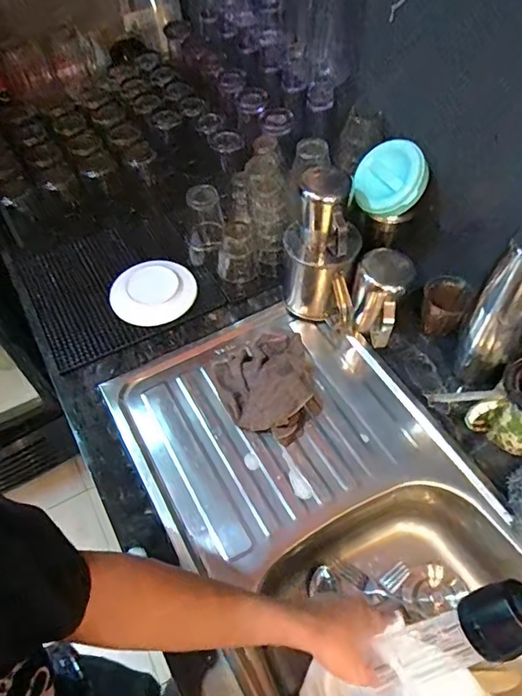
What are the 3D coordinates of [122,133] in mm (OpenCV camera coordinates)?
(-271, -418, 969)

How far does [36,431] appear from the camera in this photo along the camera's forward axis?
4.378 feet

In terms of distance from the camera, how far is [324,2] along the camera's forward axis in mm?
755

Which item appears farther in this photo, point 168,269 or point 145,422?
point 168,269

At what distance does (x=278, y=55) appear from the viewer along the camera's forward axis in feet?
2.942

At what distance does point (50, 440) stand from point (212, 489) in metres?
0.919

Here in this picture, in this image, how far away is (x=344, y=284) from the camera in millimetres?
755

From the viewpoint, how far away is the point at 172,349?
2.589ft

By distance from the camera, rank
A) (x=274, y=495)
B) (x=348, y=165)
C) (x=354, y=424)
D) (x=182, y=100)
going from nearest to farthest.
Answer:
(x=274, y=495)
(x=354, y=424)
(x=348, y=165)
(x=182, y=100)

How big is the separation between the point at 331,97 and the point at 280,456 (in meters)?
0.585

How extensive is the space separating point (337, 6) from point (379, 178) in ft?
0.839

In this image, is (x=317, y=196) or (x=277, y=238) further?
(x=277, y=238)

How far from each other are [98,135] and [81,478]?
1.035 meters

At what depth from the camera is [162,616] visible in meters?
0.422

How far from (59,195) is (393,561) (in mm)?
848

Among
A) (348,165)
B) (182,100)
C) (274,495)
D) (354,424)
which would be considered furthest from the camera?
(182,100)

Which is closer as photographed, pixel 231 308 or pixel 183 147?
pixel 231 308

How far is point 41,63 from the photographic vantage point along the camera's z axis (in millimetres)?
990

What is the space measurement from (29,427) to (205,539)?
92.6 cm

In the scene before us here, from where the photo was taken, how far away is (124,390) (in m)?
0.724

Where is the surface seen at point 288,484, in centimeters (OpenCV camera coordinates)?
(3.7, 18.5, 65.4)

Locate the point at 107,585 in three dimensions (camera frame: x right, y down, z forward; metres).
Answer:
(-0.133, 0.206, 0.408)

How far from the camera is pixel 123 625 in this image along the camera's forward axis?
0.408 metres
